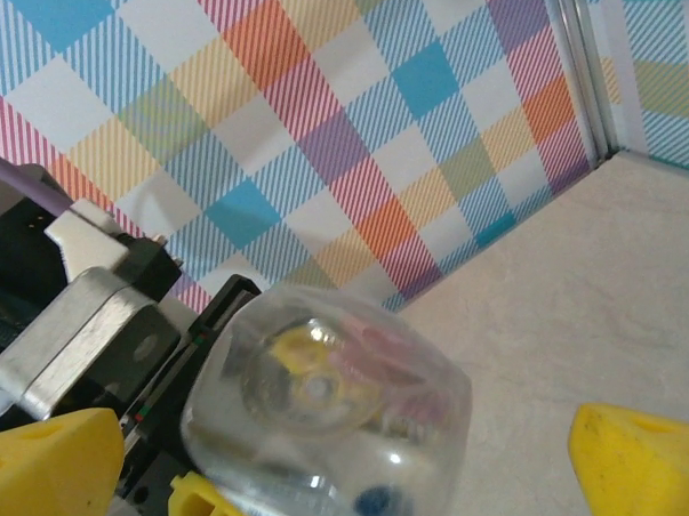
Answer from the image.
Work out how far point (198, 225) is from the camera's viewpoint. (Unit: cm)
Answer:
Along the camera's viewing axis, point (198, 225) is 67.8 centimetres out.
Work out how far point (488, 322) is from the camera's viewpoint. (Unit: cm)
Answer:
Along the camera's viewing axis, point (488, 322) is 68.2 centimetres out.
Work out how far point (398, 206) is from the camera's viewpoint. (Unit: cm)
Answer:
Along the camera's viewing axis, point (398, 206) is 77.4 centimetres out.
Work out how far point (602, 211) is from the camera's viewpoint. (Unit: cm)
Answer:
Along the camera's viewing axis, point (602, 211) is 71.7 centimetres out.
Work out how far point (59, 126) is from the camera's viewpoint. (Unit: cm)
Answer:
Along the camera's viewing axis, point (59, 126) is 56.8 centimetres out.
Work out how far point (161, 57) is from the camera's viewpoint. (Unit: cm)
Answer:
Along the camera's viewing axis, point (161, 57) is 56.7 centimetres out.
